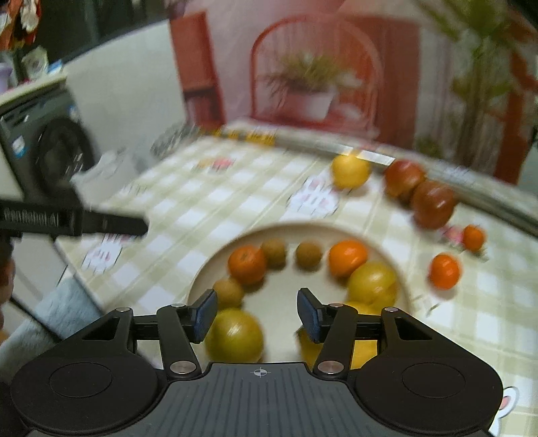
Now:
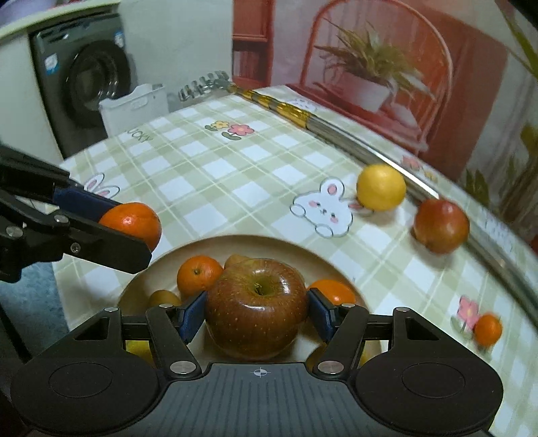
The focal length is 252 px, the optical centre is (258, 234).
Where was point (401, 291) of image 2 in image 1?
[393, 234]
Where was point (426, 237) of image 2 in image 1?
[397, 191]
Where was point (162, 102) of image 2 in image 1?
[129, 165]
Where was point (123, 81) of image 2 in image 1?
[87, 154]
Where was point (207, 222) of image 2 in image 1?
[230, 232]
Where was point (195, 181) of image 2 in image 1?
[206, 208]
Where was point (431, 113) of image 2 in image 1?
[371, 101]
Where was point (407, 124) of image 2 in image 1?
[354, 118]
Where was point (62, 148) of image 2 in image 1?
hidden
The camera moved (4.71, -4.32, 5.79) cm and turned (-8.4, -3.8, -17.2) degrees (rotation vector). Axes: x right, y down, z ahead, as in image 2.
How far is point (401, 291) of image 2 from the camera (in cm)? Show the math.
Same point in image 1: (393, 234)
Lens distortion: too large to triangulate
Depth ≈ 20.9 cm
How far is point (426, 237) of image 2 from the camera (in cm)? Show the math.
Same point in image 1: (397, 191)
Lens distortion: too large to triangulate
Depth ≈ 22.8 cm
